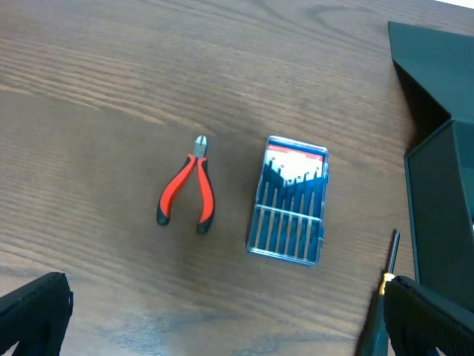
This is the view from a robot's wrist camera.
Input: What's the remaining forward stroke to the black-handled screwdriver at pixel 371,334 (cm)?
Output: 12.7 cm.
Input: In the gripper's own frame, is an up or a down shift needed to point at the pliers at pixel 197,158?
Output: Down.
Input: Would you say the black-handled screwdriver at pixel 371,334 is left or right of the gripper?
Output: Right.
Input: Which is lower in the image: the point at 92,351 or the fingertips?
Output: The point at 92,351.
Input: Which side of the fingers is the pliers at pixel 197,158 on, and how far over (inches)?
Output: Left: 1.3 in.
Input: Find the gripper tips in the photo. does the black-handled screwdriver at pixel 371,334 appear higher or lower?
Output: Lower.
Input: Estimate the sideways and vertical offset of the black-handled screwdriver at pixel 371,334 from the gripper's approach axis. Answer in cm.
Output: Right: 13.1 cm and down: 18.3 cm.
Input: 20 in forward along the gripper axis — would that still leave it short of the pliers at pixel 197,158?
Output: Nope.
